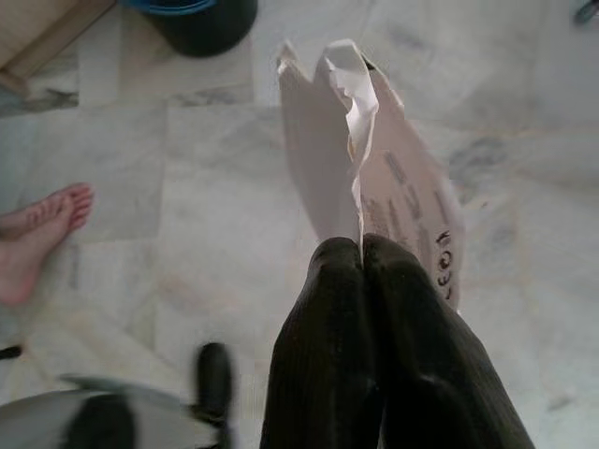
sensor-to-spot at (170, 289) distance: 72.3cm
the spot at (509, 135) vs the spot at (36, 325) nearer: the spot at (509, 135)
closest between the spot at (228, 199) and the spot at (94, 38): the spot at (228, 199)
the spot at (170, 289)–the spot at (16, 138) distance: 56.1cm
